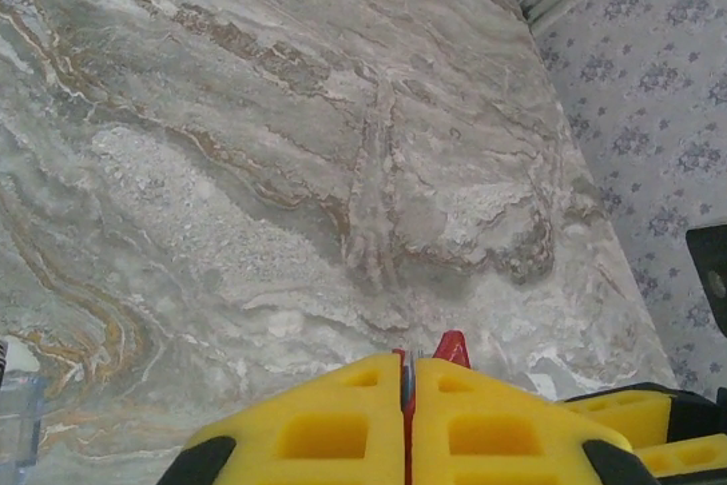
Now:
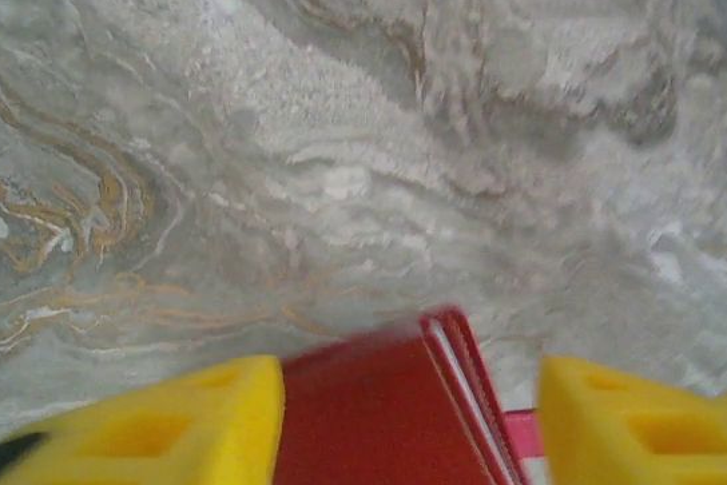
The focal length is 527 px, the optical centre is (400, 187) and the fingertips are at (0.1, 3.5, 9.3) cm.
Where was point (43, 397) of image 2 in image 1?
out of view
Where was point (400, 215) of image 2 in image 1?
[325, 348]
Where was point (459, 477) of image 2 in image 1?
out of view
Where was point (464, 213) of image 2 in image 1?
[375, 345]
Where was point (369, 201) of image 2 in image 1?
[302, 337]
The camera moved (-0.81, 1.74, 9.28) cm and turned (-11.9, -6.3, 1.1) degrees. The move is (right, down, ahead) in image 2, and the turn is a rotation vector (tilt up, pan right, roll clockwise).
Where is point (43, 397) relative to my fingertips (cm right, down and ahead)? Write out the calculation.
Match in image 1: out of view, so can't triangulate
Estimated depth ≈ 15.5 cm
Right of the camera ≈ -10.7 cm
Down from the camera ≈ 6.3 cm
From the fingertips = (right, down, depth) - fingertips = (-10.7, 6.3, 15.5) - (0.1, 3.5, 9.3) = (-10.8, 2.8, 6.2) cm
If I closed now, would that point be between the fingertips? no
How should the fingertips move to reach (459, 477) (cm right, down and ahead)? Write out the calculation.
Match in image 1: out of view, so can't triangulate
Estimated depth ≈ 14.9 cm
Right of the camera = (x - centre x) * depth / focal length = (459 - 400) * 14.9 / 527 = 1.7 cm
Down from the camera = (y - centre y) * depth / focal length = (477 - 187) * 14.9 / 527 = 8.2 cm
From the fingertips = (right, down, depth) - fingertips = (1.7, 8.2, 14.9) - (0.1, 3.5, 9.3) = (1.6, 4.7, 5.6) cm
If I closed now, would that point be between the fingertips? no
